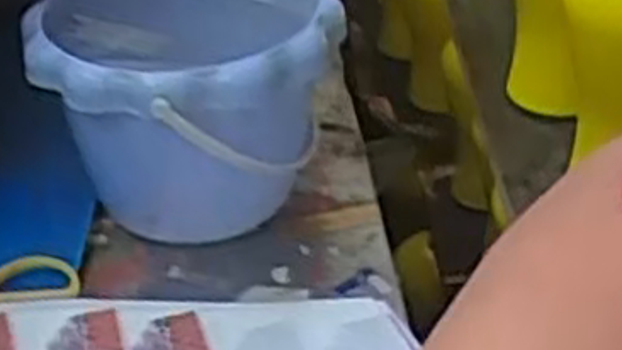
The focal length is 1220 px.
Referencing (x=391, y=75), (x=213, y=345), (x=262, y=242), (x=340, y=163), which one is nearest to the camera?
(x=213, y=345)

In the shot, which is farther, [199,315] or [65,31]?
[65,31]

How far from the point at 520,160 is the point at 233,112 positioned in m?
0.289

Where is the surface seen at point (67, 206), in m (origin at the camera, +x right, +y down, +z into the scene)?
(-0.130, 0.016, 0.643)

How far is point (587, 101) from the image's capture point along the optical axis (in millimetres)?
741

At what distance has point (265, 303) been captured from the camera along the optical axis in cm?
59.3

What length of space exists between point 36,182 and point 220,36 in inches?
5.15

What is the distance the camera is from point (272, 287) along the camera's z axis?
1.987 ft

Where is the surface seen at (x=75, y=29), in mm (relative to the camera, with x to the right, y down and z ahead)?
(-126, -78, 652)

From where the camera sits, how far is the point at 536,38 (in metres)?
0.872

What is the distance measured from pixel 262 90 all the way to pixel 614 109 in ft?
0.883

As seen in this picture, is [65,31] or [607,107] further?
[607,107]

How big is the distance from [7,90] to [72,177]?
0.094 metres

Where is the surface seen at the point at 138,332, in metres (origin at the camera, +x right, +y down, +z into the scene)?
(-0.082, 0.075, 0.572)

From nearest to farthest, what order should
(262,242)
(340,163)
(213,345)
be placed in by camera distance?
(213,345)
(262,242)
(340,163)

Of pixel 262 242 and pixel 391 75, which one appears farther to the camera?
pixel 391 75

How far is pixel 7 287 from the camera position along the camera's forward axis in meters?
0.591

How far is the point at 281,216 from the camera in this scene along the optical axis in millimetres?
652

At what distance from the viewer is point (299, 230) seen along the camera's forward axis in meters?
0.649

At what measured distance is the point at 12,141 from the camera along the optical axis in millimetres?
696

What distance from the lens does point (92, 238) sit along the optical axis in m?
0.647

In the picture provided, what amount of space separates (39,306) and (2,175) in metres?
0.117

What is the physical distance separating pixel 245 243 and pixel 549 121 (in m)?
0.342
